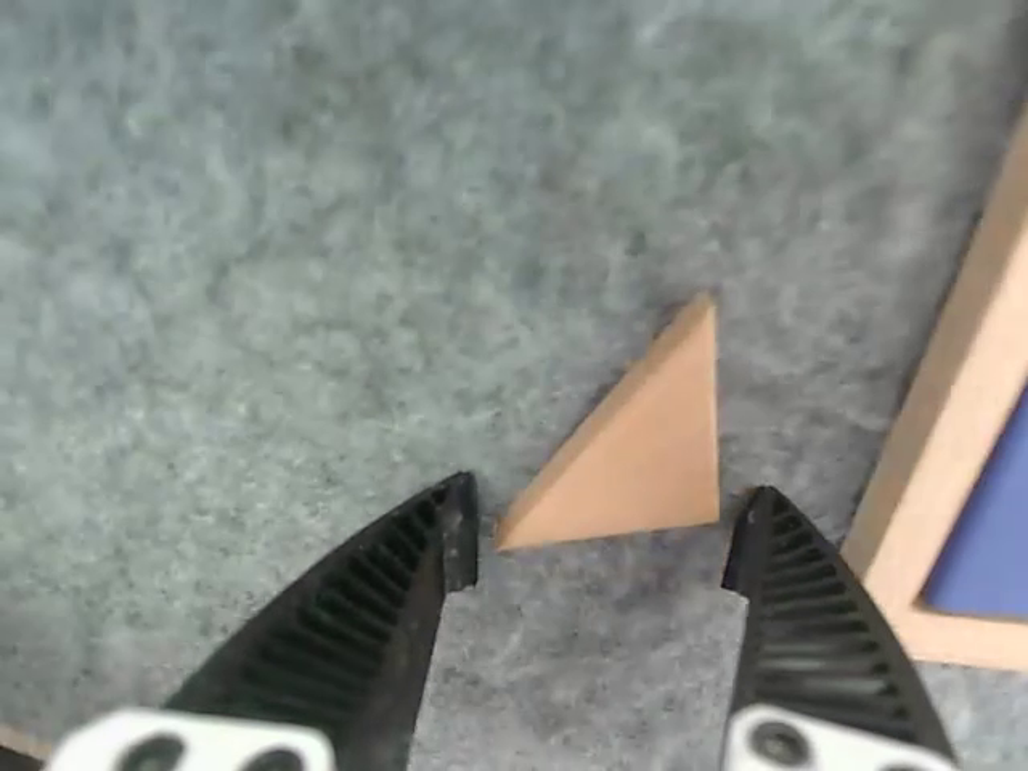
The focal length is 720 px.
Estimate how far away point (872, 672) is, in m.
0.085
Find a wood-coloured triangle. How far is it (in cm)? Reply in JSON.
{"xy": [643, 452], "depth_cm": 10.6}
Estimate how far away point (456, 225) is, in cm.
10.0
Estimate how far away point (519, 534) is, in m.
0.112
